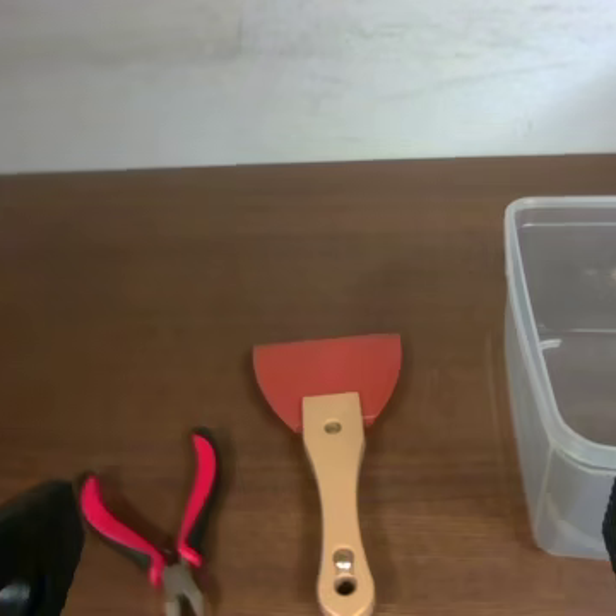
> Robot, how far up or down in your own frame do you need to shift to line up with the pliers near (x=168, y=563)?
15.4 centimetres down
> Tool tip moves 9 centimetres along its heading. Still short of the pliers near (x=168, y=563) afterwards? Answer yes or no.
Yes
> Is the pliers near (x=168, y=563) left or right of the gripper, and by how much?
8.5 centimetres left
